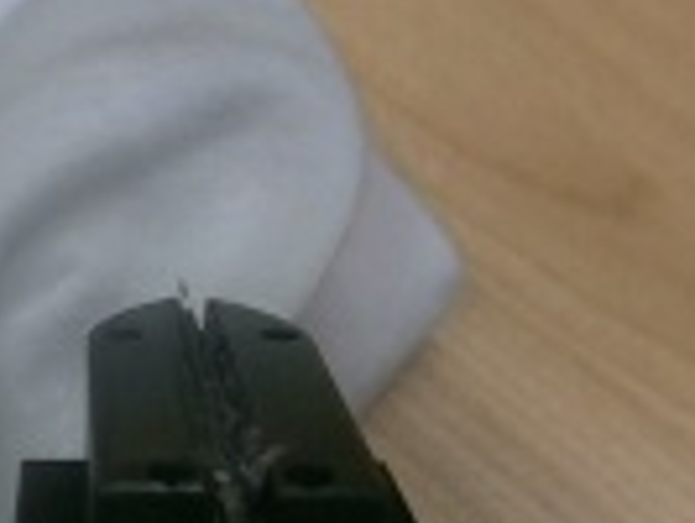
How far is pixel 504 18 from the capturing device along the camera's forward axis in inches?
7.00

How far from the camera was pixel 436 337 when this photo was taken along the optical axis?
6.15 inches

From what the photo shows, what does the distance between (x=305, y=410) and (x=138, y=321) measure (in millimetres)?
22

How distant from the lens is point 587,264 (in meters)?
0.17

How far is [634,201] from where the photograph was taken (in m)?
0.17

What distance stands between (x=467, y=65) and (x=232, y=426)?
0.325 feet

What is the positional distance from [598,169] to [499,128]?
0.01m

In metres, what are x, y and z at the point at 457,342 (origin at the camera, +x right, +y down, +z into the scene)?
(0.014, 0.011, 0.157)

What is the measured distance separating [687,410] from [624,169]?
3.5 cm

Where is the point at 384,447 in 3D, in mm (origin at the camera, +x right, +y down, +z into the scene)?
(4, 24, 149)

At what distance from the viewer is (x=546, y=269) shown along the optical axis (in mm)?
164

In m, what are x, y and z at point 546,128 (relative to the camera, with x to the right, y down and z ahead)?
(0.026, -0.018, 0.172)

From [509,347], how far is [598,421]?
14 mm

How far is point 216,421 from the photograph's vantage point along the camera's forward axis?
88 millimetres

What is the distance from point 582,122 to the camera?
0.17 metres

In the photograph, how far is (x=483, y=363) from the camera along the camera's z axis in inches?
6.16

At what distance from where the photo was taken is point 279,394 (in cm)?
8.9
